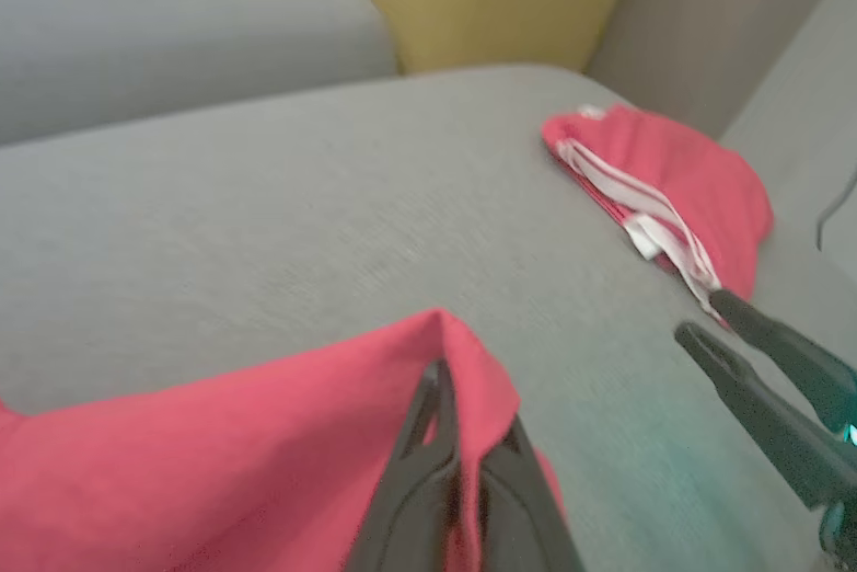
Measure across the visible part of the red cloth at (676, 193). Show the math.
Physical size ≈ 19.0 cm
Opposite edges: (580, 110), (756, 263)
Size in pixels = sqrt((756 - 580)^2 + (263 - 110)^2) = 233 px
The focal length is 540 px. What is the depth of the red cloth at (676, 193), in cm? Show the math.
Distance from the camera = focal length * physical size / size in pixels = 540 * 19.0 / 233 = 44.0 cm
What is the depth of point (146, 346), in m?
0.245
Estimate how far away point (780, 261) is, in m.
0.487
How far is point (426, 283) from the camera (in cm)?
31.8
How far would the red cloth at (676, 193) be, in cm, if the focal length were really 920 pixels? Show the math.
Distance from the camera = focal length * physical size / size in pixels = 920 * 19.0 / 233 = 75.0 cm
